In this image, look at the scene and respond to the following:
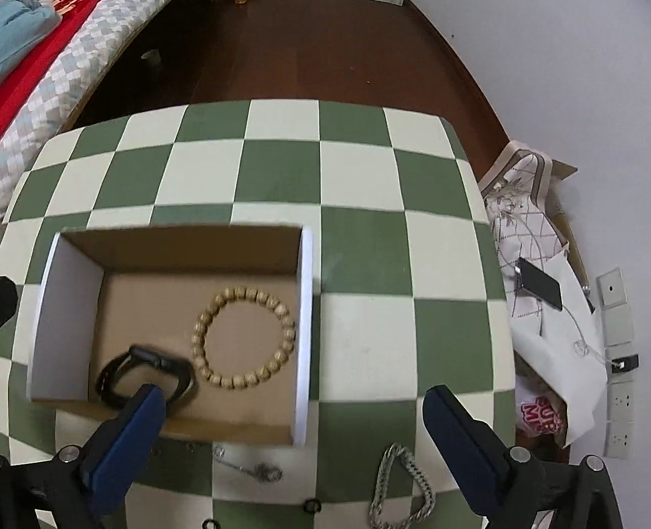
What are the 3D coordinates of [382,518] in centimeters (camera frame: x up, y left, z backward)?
(-18.9, -5.0, -17.5)

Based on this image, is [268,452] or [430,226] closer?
[268,452]

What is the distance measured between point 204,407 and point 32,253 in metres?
0.253

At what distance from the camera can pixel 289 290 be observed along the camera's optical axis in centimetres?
23.3

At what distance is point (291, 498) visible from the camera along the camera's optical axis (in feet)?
0.576

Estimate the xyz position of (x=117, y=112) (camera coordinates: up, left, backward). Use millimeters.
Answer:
(610, 759, -886)

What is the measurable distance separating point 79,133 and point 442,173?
444 mm

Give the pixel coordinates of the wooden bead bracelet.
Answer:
[245, 337]

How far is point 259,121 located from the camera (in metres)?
0.304

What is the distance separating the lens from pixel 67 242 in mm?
167

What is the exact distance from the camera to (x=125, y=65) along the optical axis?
102.4cm

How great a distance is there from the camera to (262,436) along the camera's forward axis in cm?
14.9

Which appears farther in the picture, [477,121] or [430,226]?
[477,121]

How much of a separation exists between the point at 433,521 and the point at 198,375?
0.224 meters

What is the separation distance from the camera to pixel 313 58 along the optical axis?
3.574 feet

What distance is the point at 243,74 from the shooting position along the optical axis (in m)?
1.004

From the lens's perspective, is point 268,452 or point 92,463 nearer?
point 92,463

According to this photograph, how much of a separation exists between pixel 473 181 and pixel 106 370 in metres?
0.388
